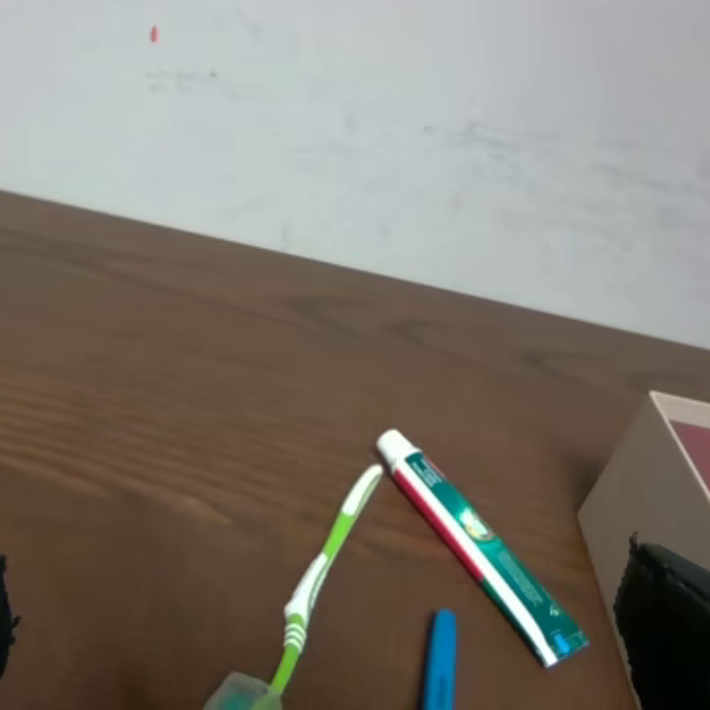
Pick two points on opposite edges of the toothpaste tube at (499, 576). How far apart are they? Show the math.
Actual size ≈ 14.3 cm
Edge pixels: (379, 438), (568, 655)
Size in pixels = √((568 - 379)² + (655 - 438)²) = 288 px
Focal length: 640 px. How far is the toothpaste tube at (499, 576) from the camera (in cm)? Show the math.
Depth = focal length · actual size / size in pixels = 640 · 14.3 / 288 = 31.8 cm
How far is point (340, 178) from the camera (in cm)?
58.3
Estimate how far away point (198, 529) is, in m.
0.314
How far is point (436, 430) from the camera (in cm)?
42.2
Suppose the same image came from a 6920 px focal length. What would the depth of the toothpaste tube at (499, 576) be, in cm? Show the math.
Depth = focal length · actual size / size in pixels = 6920 · 14.3 / 288 = 343.6 cm
